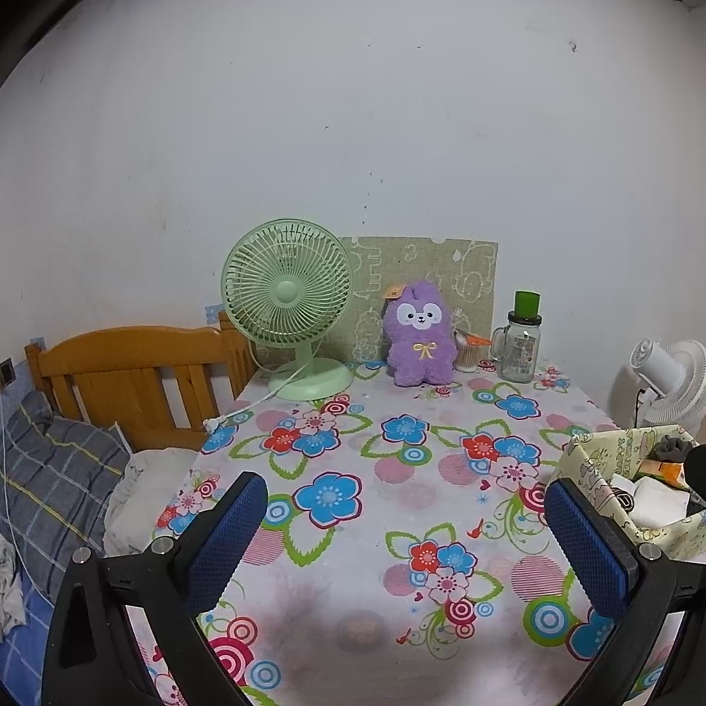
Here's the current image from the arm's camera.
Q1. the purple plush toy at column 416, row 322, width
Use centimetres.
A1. About 13.0 centimetres

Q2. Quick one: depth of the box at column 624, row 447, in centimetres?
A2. About 33.4 centimetres

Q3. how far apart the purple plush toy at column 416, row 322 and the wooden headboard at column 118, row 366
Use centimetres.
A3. About 80.5 centimetres

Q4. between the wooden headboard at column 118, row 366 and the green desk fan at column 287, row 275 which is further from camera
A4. The wooden headboard

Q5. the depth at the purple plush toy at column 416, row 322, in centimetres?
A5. About 65.2 centimetres

